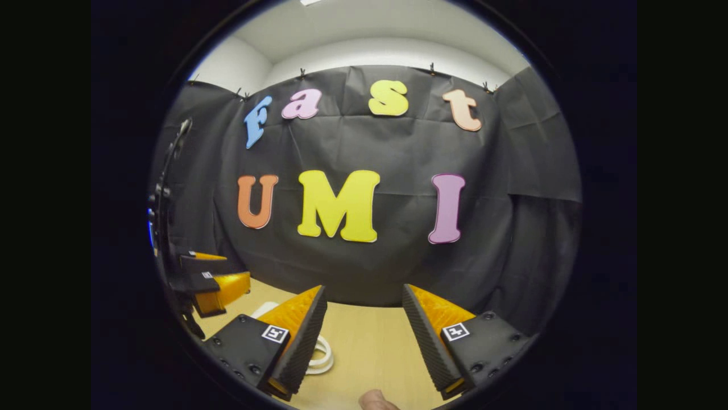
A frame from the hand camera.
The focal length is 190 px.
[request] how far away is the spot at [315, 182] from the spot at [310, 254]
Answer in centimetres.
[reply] 36.4 cm
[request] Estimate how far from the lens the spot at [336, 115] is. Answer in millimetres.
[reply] 724 mm
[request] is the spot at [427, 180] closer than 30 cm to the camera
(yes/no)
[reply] no
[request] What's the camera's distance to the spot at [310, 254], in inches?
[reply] 32.0 in
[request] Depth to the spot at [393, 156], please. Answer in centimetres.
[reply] 70.4 cm
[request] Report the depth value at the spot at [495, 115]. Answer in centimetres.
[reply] 64.2 cm
